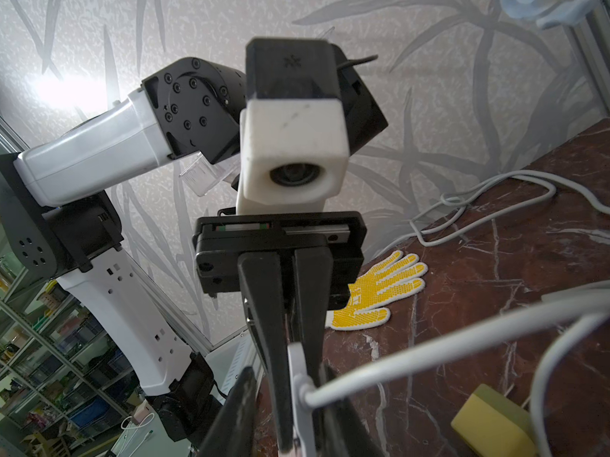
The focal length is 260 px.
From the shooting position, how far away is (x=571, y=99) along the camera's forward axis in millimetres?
479

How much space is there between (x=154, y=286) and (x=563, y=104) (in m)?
0.985

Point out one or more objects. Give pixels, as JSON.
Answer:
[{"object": "white cable", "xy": [442, 348]}]

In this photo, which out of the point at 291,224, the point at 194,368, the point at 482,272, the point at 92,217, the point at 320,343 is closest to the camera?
the point at 320,343

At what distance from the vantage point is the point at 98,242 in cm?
29.2

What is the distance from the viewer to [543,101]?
1.588ft

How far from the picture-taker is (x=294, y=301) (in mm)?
138

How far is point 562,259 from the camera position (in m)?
0.304

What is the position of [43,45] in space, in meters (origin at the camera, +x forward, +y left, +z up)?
(0.519, 0.574, 0.376)

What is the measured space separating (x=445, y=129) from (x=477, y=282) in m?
0.296

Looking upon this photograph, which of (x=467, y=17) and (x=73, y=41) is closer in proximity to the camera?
(x=467, y=17)

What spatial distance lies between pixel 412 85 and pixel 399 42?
7.2 centimetres

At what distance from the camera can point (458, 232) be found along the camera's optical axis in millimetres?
432

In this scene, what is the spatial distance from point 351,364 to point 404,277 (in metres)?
0.160

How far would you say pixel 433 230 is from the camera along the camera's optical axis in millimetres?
489

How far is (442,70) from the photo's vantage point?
48.5 cm

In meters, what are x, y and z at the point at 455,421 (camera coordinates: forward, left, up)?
(0.224, -0.124, -0.150)

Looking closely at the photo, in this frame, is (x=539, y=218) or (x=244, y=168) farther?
(x=539, y=218)
